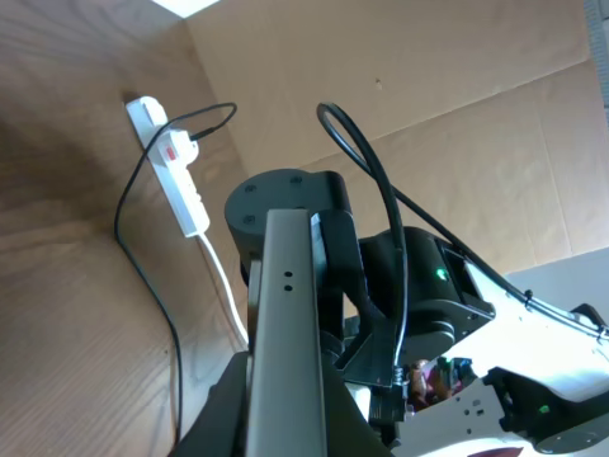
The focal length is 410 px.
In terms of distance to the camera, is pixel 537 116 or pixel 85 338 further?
pixel 537 116

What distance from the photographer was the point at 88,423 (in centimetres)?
33.7

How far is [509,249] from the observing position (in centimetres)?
96.0

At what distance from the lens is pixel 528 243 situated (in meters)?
0.950

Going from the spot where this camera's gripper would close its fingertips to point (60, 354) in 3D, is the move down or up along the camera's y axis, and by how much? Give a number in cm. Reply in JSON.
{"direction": "down", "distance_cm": 7.1}

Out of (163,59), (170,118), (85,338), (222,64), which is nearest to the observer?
(85,338)

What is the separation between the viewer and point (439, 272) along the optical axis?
0.268 meters

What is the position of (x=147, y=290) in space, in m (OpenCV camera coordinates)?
(-0.185, 0.072, 0.480)

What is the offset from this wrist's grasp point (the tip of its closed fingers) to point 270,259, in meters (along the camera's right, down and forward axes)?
(-0.004, -0.026, 0.007)

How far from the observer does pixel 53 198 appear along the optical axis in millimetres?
381

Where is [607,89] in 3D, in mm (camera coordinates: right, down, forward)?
(1912, -879, 2641)

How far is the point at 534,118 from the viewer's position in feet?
2.847

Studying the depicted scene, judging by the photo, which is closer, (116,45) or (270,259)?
(270,259)

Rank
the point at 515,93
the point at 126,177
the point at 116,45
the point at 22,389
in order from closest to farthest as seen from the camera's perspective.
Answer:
the point at 22,389 → the point at 126,177 → the point at 116,45 → the point at 515,93

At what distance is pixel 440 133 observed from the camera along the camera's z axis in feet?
2.957

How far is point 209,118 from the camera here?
881 millimetres

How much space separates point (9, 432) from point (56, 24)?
0.438 metres

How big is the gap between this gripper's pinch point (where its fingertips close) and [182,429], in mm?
430

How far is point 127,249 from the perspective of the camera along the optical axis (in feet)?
1.517

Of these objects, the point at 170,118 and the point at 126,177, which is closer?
the point at 126,177

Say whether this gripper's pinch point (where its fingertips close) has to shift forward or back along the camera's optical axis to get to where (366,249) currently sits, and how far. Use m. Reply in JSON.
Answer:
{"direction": "forward", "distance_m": 0.185}

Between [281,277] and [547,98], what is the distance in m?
0.950

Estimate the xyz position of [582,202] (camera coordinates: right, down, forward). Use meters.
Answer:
(0.605, -0.057, 0.908)

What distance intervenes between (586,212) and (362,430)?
3.441 feet

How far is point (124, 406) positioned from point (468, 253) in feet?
1.101

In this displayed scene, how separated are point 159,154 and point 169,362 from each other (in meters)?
0.282

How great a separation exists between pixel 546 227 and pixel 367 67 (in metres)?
0.534
